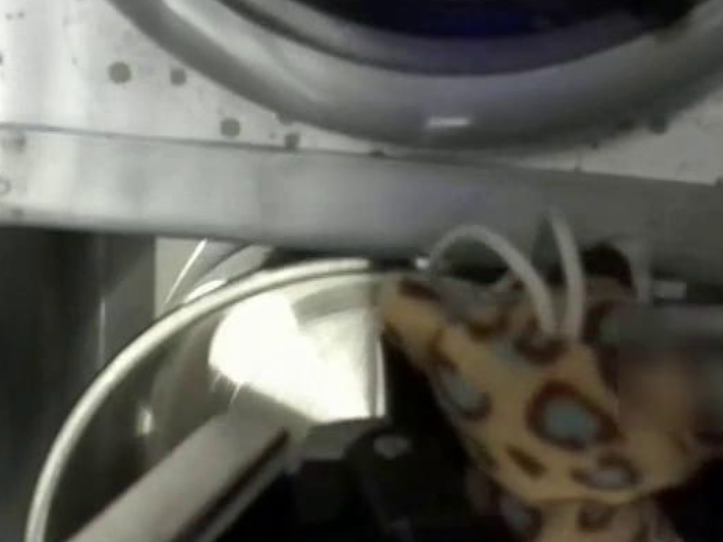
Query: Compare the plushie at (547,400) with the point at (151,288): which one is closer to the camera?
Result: The plushie at (547,400), I think.
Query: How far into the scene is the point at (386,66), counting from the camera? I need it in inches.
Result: About 6 in.
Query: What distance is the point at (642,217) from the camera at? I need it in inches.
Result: 6 in, roughly.
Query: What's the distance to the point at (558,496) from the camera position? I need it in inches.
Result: Around 5 in.
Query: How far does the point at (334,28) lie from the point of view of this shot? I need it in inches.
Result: Looks like 6 in.
